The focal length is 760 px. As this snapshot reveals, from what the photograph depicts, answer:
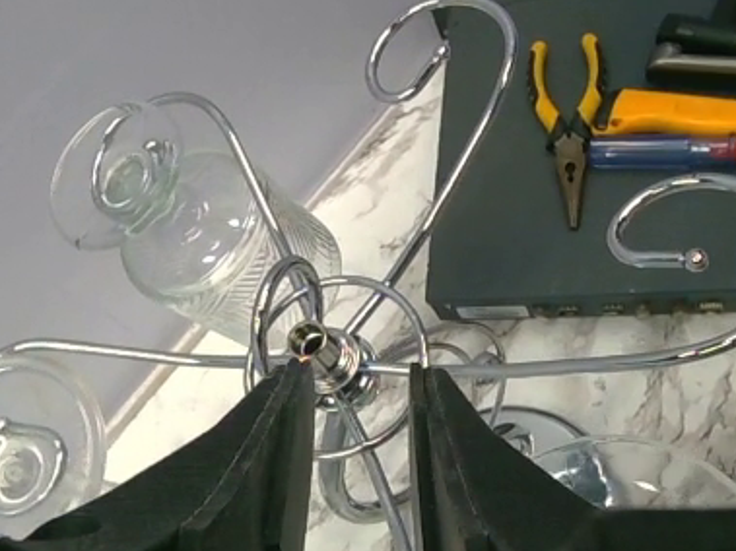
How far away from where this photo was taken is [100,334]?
0.595 metres

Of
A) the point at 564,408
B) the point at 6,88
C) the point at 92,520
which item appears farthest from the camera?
the point at 564,408

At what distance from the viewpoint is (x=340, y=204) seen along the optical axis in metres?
0.655

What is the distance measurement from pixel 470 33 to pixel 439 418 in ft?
1.854

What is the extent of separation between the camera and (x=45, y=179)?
49.6cm

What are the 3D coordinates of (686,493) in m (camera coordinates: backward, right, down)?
(-0.466, 0.200, 0.137)

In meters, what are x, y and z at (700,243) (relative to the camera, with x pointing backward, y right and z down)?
(-0.488, 0.217, -0.021)

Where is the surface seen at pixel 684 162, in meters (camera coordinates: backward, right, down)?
(-0.505, 0.214, -0.077)

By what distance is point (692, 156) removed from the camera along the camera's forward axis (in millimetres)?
502

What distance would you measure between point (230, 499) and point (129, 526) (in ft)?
0.049

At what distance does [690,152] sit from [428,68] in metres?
0.260

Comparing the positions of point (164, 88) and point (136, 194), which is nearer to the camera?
point (136, 194)

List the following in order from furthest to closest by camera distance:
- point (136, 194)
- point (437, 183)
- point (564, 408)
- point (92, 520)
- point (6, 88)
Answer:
1. point (437, 183)
2. point (564, 408)
3. point (6, 88)
4. point (136, 194)
5. point (92, 520)

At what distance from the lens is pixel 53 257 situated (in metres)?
0.530

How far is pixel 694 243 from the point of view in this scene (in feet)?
1.605

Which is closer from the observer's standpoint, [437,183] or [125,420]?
[437,183]

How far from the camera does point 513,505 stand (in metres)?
0.080

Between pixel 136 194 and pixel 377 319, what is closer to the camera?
pixel 136 194

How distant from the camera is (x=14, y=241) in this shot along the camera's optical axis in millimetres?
503

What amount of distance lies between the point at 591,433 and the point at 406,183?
0.845ft

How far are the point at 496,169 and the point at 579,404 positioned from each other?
0.593ft

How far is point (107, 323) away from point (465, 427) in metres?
0.533

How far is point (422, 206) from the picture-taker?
0.625m
